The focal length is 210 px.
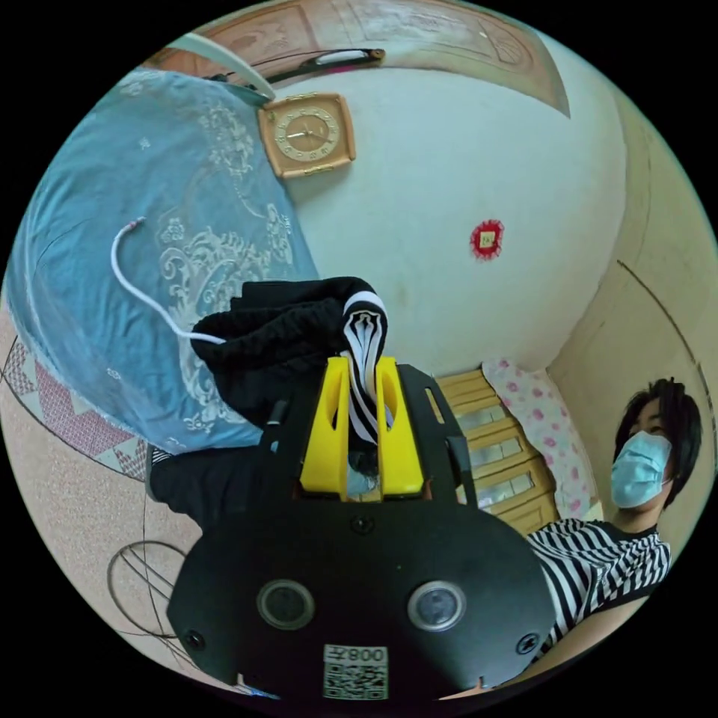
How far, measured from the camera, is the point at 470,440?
5.617 feet
